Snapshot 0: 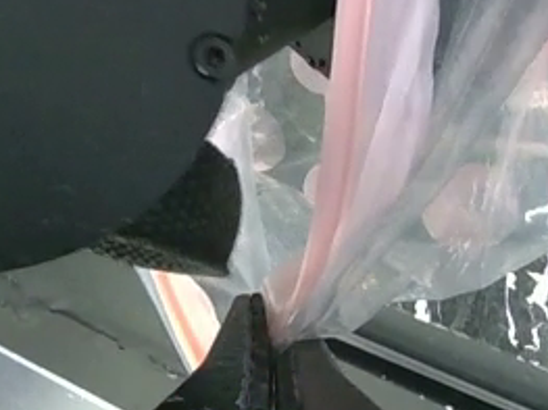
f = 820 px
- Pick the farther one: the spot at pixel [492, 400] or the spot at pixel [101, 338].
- The spot at pixel [101, 338]
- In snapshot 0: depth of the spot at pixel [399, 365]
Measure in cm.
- 39.8 centimetres
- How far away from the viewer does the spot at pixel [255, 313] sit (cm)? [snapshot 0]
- 13.7 centimetres
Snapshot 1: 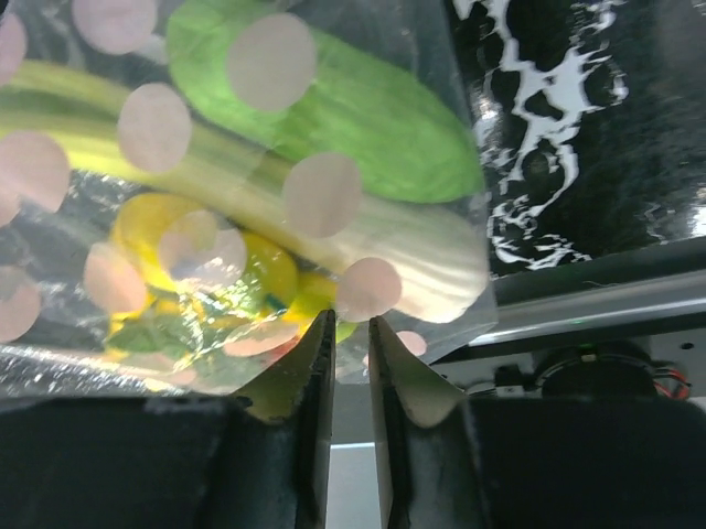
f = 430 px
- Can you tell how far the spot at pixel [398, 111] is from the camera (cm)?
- 15.3 centimetres
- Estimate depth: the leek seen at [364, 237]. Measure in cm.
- 16.5 centimetres
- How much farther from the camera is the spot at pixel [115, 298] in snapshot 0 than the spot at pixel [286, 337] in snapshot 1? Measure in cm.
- 30.8 centimetres
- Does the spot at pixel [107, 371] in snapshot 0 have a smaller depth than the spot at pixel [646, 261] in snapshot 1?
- No
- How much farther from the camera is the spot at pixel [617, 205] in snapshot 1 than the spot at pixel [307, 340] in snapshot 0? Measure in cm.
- 7.8 centimetres
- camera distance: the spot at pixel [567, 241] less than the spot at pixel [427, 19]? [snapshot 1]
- No
